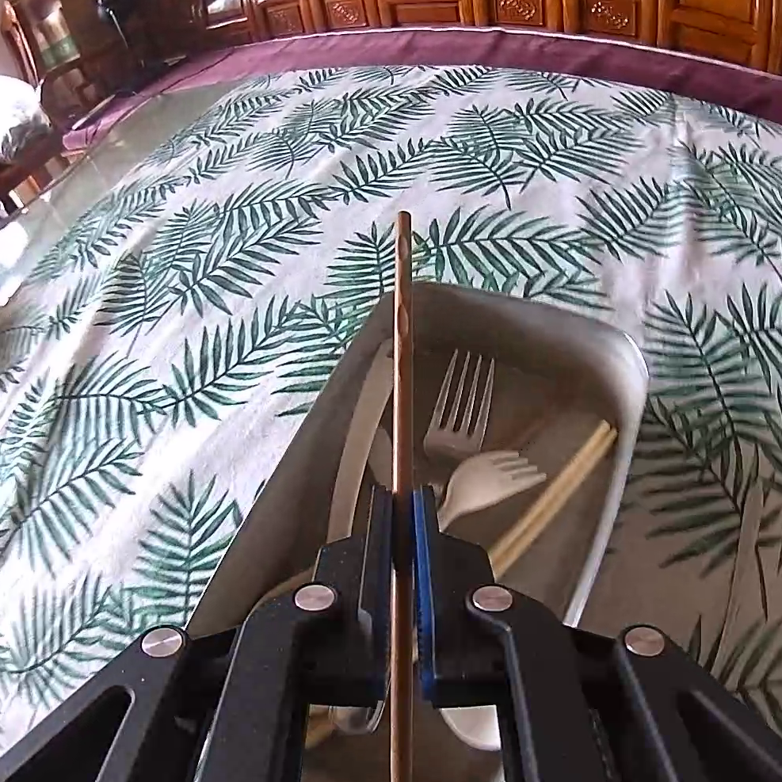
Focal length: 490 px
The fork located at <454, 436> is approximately 1.0 inches in width.
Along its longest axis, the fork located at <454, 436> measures 2.1 inches.
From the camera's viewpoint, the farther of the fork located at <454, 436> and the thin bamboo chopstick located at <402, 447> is the fork.
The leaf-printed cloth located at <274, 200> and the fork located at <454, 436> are 10.8 inches apart.
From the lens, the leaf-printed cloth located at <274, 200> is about 15.2 inches away.
